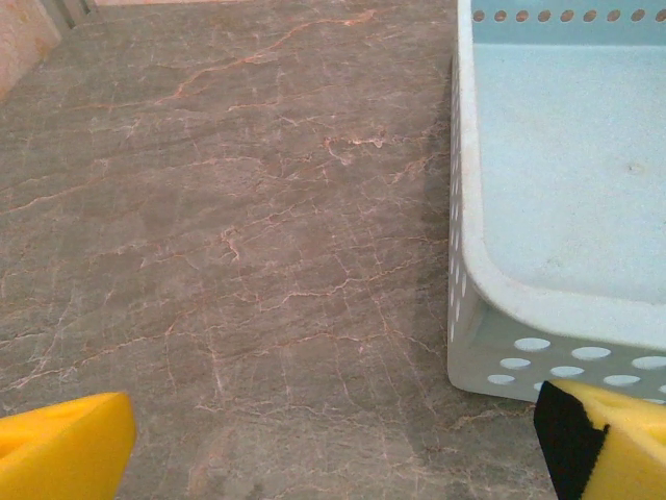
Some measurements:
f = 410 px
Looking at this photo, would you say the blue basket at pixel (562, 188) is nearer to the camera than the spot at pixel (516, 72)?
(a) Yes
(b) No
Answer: (a)
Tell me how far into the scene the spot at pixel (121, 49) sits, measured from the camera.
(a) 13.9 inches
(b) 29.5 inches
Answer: (a)
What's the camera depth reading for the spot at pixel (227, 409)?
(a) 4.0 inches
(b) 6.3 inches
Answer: (b)
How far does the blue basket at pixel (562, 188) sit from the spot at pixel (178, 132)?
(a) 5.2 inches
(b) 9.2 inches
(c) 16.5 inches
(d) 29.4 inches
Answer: (b)
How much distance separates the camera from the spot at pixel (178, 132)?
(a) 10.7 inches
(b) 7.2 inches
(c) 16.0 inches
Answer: (a)
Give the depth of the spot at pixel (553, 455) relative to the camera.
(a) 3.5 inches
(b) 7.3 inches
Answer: (a)
